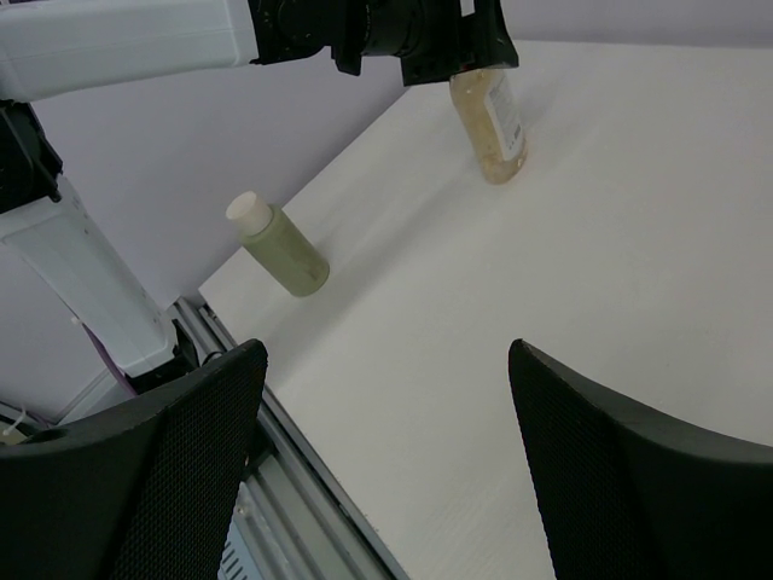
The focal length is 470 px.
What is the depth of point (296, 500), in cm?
48.4
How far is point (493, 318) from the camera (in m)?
0.506
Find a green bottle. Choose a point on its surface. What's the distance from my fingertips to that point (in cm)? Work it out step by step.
Where the fingertips would meet: pixel (388, 346), depth ≈ 14.9 cm
Green bottle: pixel (288, 256), depth ≈ 62.2 cm
Forward = object depth - fingertip depth = 62.2 - 14.9 = 47.3 cm
Right of the fingertips ≈ -13.6 cm
Down from the fingertips ≈ -6.5 cm
Straight-line distance = √(forward² + right² + down²) = √(47.3² + (-13.6)² + (-6.5)²) = 49.6 cm
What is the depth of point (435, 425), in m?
0.464
